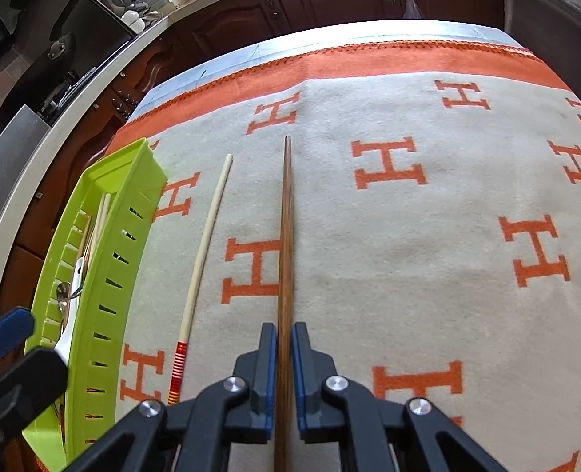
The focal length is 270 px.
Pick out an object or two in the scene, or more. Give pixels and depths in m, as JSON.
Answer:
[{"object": "dark brown wooden chopstick", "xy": [284, 238], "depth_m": 0.156}]

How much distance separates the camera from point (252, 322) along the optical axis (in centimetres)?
14.5

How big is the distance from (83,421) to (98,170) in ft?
0.81

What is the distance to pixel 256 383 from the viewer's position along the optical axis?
76 mm

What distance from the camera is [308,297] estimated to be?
0.14 m

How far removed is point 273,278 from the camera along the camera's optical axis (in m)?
0.15

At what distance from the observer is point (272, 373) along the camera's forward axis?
82 millimetres

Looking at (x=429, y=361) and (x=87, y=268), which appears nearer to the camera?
(x=429, y=361)

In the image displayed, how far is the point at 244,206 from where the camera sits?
187mm

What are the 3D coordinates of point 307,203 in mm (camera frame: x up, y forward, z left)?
(20, 171, -11)

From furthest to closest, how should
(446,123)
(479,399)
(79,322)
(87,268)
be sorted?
(87,268) → (446,123) → (79,322) → (479,399)

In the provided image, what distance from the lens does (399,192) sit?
0.510 ft

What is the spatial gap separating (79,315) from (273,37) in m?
0.91

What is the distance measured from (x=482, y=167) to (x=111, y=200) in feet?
1.15

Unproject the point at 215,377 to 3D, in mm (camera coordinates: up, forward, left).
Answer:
(-79, 134, 43)

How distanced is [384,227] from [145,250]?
183 mm

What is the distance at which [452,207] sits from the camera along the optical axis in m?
0.14

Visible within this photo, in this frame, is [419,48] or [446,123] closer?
[446,123]
